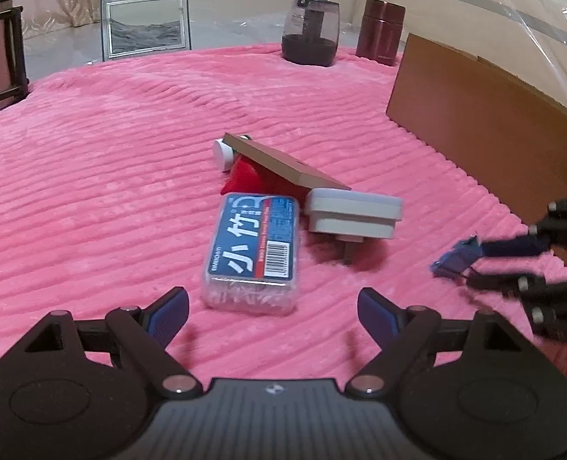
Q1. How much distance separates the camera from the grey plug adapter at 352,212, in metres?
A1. 0.198 m

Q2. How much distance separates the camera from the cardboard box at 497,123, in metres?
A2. 0.276 m

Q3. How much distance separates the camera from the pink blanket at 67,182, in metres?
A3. 0.254 m

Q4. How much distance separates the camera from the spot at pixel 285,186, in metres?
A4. 0.234 m

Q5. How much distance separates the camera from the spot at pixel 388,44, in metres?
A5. 0.696 m

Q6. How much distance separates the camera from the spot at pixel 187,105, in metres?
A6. 0.383 m

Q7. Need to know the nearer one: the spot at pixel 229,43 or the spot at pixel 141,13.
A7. The spot at pixel 141,13

